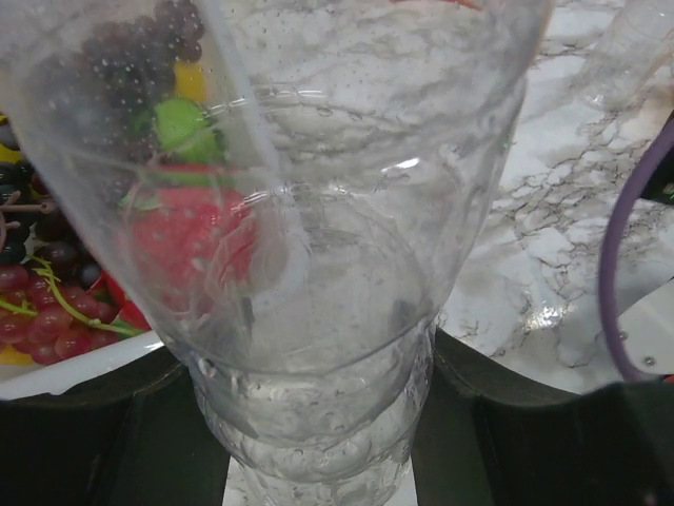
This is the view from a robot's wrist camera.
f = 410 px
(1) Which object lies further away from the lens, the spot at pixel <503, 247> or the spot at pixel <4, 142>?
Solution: The spot at pixel <503, 247>.
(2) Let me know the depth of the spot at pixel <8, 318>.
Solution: 25.3 cm.
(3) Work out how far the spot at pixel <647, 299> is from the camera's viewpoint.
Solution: 25.9 cm.
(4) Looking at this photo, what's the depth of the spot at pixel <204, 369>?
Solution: 9.7 cm.
